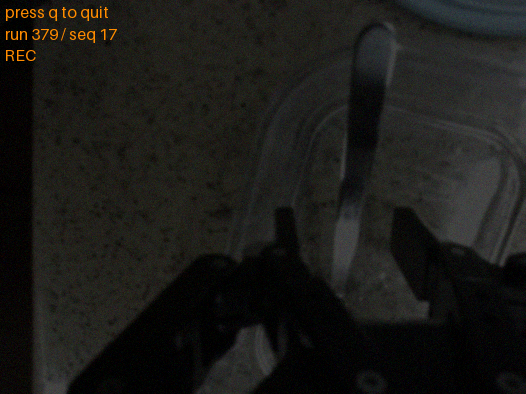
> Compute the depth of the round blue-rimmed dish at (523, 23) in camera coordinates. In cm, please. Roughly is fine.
17 cm
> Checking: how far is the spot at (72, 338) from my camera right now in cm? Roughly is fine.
25 cm
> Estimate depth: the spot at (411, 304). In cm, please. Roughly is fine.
20 cm
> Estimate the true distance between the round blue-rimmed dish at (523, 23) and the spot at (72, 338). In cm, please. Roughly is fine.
29 cm
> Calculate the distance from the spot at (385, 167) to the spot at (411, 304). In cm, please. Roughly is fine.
7 cm
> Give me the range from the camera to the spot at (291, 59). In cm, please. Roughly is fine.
20 cm
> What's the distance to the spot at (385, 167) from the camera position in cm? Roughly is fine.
19 cm
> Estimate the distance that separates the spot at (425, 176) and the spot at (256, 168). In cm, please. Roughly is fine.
8 cm
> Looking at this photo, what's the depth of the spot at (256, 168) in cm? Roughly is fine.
21 cm
